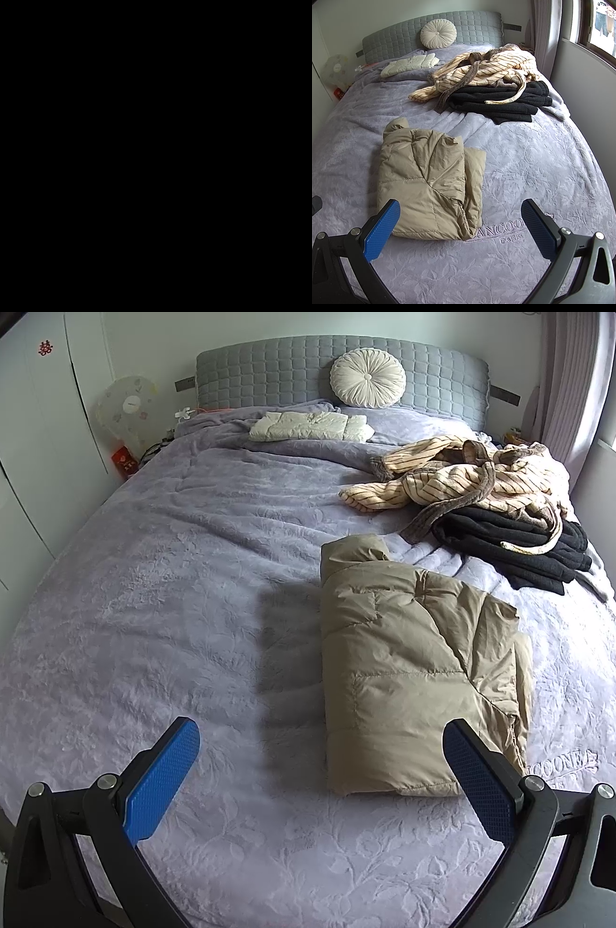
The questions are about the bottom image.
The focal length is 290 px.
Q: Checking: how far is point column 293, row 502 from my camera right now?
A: 28.8 in
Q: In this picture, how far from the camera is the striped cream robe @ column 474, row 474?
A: 20.0 in
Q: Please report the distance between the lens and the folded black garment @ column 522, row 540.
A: 19.5 in
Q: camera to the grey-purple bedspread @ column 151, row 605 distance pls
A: 21.2 in
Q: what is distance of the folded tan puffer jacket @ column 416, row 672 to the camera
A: 11.7 in
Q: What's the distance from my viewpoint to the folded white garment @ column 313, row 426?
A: 36.7 in
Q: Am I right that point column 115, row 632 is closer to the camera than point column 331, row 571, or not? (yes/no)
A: No
